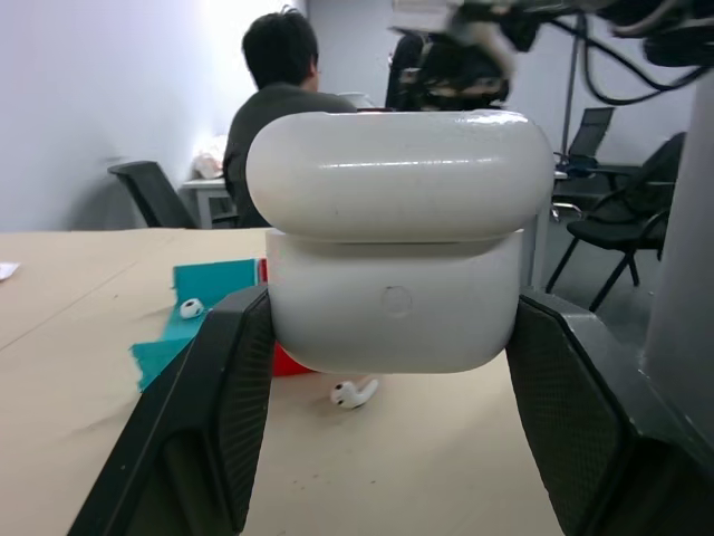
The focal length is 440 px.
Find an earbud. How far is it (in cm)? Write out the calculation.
Position in the image: (346, 395)
Edges: (330, 397), (374, 393)
Size in pixels = √((374 - 330)² + (397 - 393)²) = 44 px
True size ≈ 2.6 cm
Depth = focal length × true size / size in pixels = 440 × 2.6 / 44 = 26.0 cm
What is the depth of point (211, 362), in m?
0.067
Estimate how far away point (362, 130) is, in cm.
7.6
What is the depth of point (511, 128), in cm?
7.6
